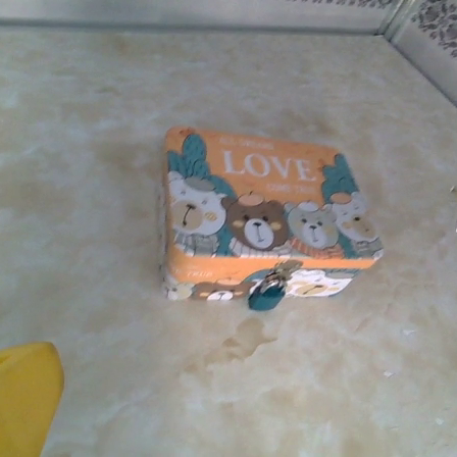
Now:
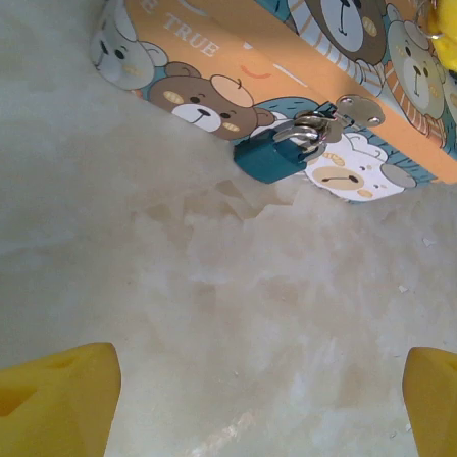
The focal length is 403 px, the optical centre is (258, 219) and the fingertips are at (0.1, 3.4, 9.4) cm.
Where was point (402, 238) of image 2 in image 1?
[378, 336]
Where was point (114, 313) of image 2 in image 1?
[176, 428]
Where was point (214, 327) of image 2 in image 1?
[236, 428]
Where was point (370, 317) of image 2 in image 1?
[360, 401]
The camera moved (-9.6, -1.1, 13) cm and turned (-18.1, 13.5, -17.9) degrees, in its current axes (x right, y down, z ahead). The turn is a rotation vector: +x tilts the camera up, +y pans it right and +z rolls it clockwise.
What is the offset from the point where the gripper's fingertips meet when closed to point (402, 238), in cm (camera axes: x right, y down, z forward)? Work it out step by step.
In image 1: (378, 336)
Lens distortion: small
With the camera's turn undone = (378, 336) rotated by (18.1, -13.5, 17.9) degrees = (258, 220)
Parallax in x = 258 − 402 = -144 px
Pixels from centre = 258 − 258 = 0 px
Depth = (focal length × move right − pixels from centre × move ahead) / parallax = (403 × (-9.6) − 0 × 13) / (-144) = (-3868.8 − 0) / (-144) = -3868.8 / (-144) = 26.9 cm
Right of the camera = (x − centre x) × depth / focal length = (402 − 258) × 26.9 / 403 = 9.6 cm
Down from the camera = (y − centre y) × depth / focal length = (238 − 219) × 26.9 / 403 = 1.3 cm
From the fingertips = (right, down, depth) − fingertips = (9.6, 1.3, 26.9) − (0.1, 3.4, 9.4) = (9.5, -2.1, 17.5) cm
Between the fingers? no
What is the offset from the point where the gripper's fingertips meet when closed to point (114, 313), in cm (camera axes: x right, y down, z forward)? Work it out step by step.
In image 1: (176, 428)
Lens distortion: small
With the camera's turn undone = (176, 428) rotated by (18.1, -13.5, 17.9) degrees = (42, 250)
Parallax in x = 42 − 114 = -72 px
Pixels from centre = 42 − 258 = -216 px
Depth = (focal length × move right − pixels from centre × move ahead) / parallax = (403 × (-9.6) − (-216) × 13) / (-72) = (-3868.8 − (-2808)) / (-72) = -1060.8 / (-72) = 14.7 cm
Right of the camera = (x − centre x) × depth / focal length = (114 − 258) × 14.7 / 403 = -5.3 cm
Down from the camera = (y − centre y) × depth / focal length = (313 − 219) × 14.7 / 403 = 3.4 cm
From the fingertips = (right, down, depth) − fingertips = (-5.3, 3.4, 14.7) − (0.1, 3.4, 9.4) = (-5.4, 0.0, 5.3) cm
Between the fingers? no
